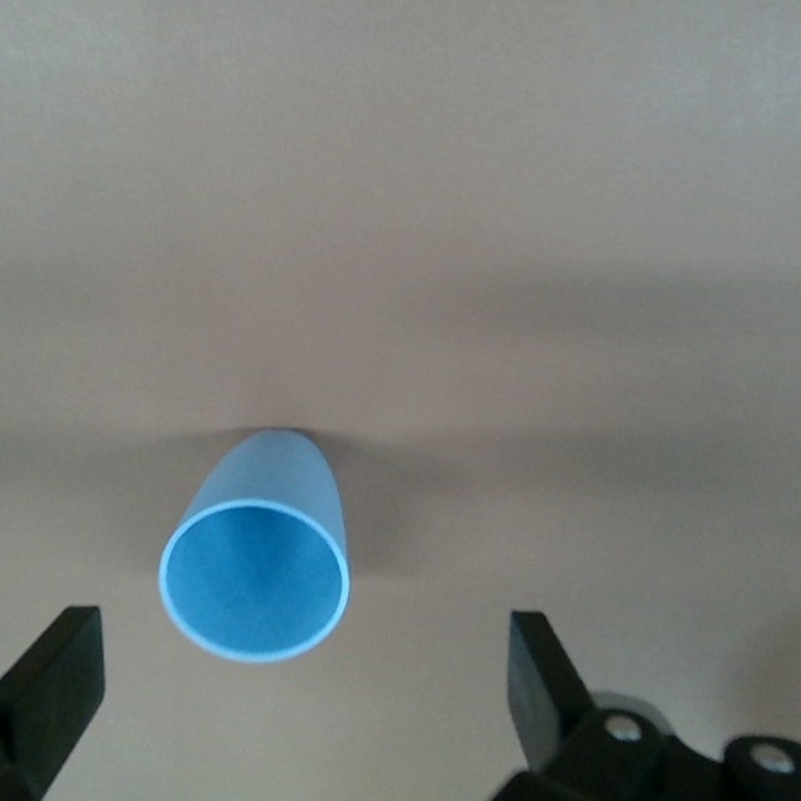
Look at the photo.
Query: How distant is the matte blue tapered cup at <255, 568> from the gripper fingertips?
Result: 18cm
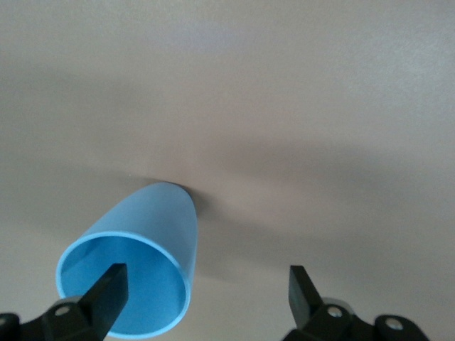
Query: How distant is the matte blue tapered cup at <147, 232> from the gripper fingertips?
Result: 5cm
